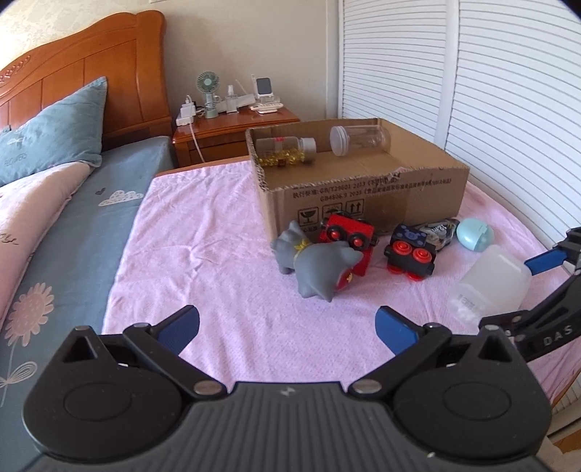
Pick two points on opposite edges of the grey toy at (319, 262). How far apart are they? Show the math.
True size ≈ 7.1 cm
Edges: (286, 230), (344, 286)
Apparent size = √((344 - 286)² + (286 - 230)²) = 81 px
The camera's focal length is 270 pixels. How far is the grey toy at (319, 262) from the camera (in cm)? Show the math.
Depth = focal length · true size / apparent size = 270 · 7.1 / 81 = 23.7 cm
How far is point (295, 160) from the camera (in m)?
0.415
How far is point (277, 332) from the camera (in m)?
0.214
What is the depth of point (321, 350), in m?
0.199
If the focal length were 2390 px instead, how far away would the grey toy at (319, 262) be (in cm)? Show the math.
Depth = focal length · true size / apparent size = 2390 · 7.1 / 81 = 209.5 cm
